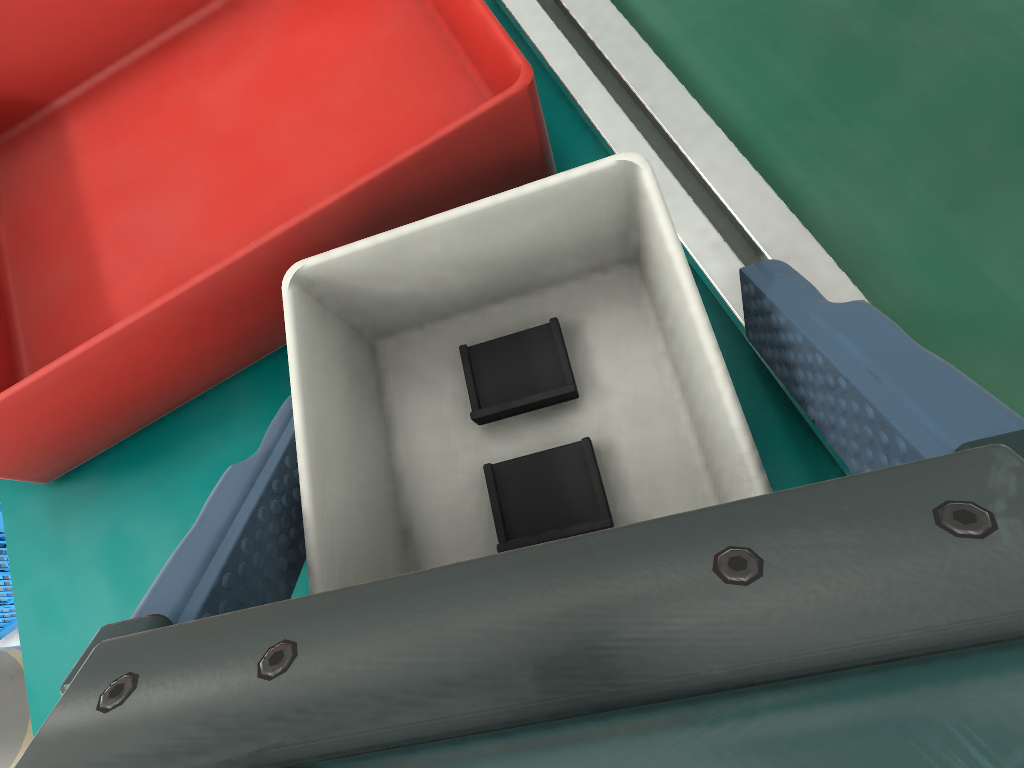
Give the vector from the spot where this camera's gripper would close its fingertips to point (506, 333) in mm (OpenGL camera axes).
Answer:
(-6, 9, -20)

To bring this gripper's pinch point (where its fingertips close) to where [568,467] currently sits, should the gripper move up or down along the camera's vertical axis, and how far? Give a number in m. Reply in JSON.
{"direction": "down", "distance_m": 0.028}

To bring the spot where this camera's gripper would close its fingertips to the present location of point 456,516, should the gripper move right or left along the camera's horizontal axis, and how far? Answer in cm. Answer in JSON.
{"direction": "left", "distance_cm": 2.0}

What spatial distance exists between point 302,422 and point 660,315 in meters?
0.095

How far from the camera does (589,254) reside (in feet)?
0.525

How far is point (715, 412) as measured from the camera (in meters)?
0.117

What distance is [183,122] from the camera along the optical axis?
0.757ft

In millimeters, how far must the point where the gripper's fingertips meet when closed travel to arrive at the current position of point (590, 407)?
23

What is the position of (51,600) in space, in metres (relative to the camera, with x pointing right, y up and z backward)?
(-0.147, -0.069, -0.185)

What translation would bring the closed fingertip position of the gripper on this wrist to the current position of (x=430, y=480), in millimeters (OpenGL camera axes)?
(-28, -34, -12)

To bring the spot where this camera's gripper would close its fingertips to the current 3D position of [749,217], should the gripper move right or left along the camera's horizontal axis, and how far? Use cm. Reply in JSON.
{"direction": "right", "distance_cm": 6.4}

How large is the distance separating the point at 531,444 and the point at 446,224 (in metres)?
0.064

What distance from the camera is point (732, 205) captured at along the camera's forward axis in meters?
0.167

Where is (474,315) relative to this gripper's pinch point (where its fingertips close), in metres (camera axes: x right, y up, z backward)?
(-0.016, 0.015, -0.023)

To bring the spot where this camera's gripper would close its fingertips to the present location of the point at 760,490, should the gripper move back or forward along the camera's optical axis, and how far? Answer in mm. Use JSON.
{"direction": "back", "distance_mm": 52}

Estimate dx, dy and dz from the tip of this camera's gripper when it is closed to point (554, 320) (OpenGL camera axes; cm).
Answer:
(0.8, 1.2, -1.1)

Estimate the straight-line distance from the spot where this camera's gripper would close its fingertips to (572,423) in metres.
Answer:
0.022

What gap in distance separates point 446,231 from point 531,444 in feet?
0.204

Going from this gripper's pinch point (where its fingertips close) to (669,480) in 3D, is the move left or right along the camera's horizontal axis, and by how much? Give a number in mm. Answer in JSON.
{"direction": "right", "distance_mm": 37}

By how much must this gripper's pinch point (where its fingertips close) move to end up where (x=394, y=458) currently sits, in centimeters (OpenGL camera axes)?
(-3.8, -2.8, -1.5)
